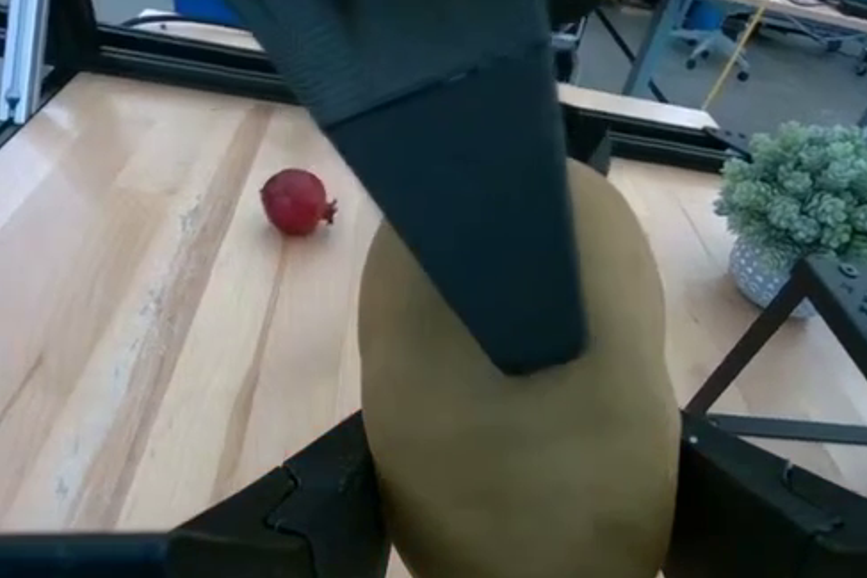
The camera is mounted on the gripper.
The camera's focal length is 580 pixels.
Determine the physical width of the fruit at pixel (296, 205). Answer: Something like 4.6 cm.
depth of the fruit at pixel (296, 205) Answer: 42.1 cm from the camera.
